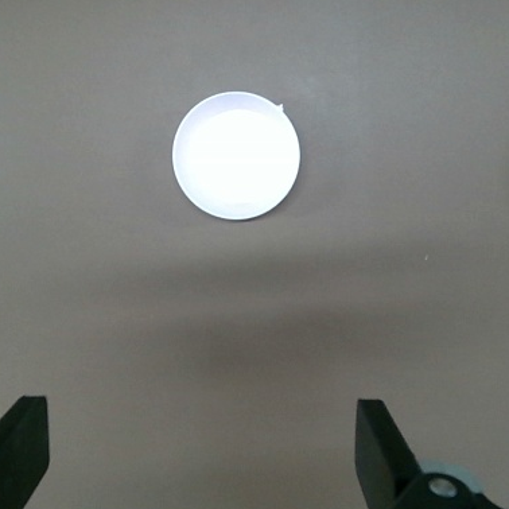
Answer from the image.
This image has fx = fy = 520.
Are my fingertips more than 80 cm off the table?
no

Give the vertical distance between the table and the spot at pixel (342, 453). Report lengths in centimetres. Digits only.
0.0

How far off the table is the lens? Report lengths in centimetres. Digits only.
53.3

